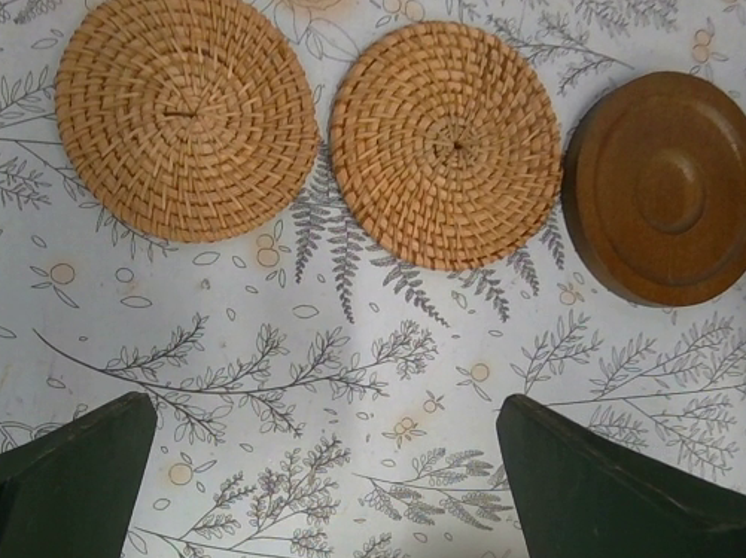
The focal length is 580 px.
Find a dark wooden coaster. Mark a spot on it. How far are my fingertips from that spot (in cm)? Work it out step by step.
Where the fingertips would meet: pixel (323, 408), depth ≈ 14.9 cm
Dark wooden coaster: pixel (664, 170), depth ≈ 27.1 cm
Forward = object depth − fingertip depth = 27.1 − 14.9 = 12.2 cm
Right of the fingertips ≈ 15.8 cm
Down from the fingertips ≈ -9.7 cm
Distance = √(forward² + right² + down²) = √(12.2² + 15.8² + (-9.7)²) = 22.2 cm
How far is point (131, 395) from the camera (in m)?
0.14
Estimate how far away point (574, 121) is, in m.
0.27
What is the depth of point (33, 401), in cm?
21.6
